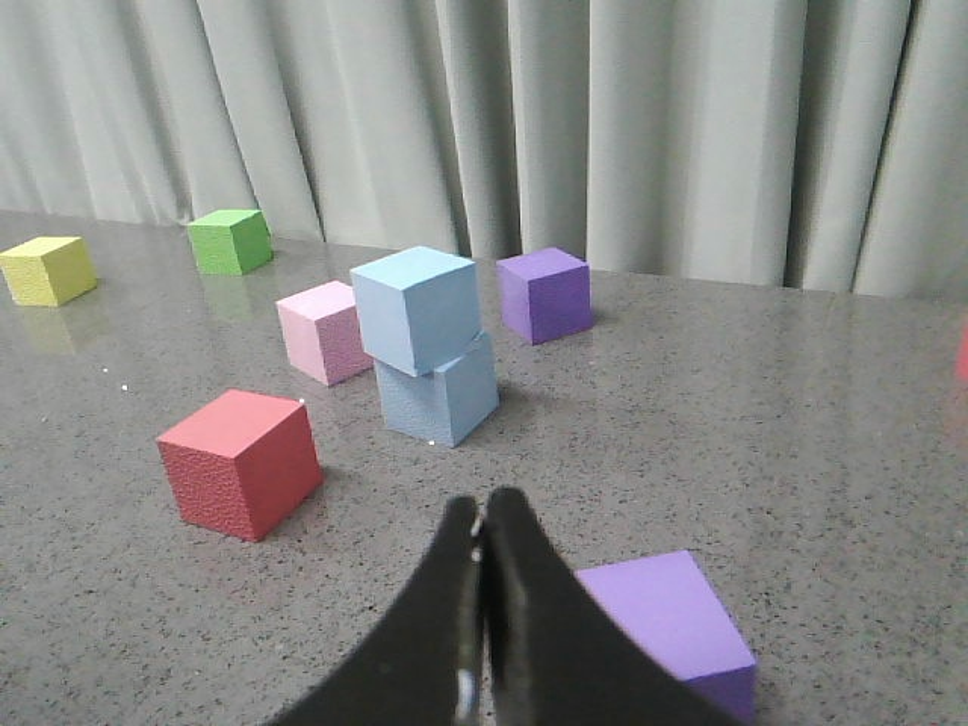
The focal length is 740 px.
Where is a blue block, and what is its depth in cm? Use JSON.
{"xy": [418, 309], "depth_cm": 45.9}
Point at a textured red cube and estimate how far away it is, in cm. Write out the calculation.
Position in the image: (239, 460)
Edges: (172, 488), (311, 442)
Size in pixels = √((311 − 172)² + (488 − 442)²) = 146 px
Actual size ≈ 8.4 cm
Distance = focal length × actual size / size in pixels = 740 × 8.4 / 146 = 42.6 cm
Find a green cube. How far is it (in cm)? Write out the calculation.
Position in the image: (230, 238)
Edges: (225, 211), (235, 274)
Size in pixels = √((235 − 225)² + (274 − 211)²) = 64 px
Actual size ≈ 7.6 cm
Distance = focal length × actual size / size in pixels = 740 × 7.6 / 64 = 87.9 cm
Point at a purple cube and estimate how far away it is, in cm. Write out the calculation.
Position in the image: (546, 283)
Edges: (541, 250), (551, 339)
Size in pixels = √((551 − 541)² + (339 − 250)²) = 90 px
Actual size ≈ 8.1 cm
Distance = focal length × actual size / size in pixels = 740 × 8.1 / 90 = 66.6 cm
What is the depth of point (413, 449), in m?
0.507
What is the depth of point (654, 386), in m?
0.555
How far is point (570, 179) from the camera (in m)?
0.801
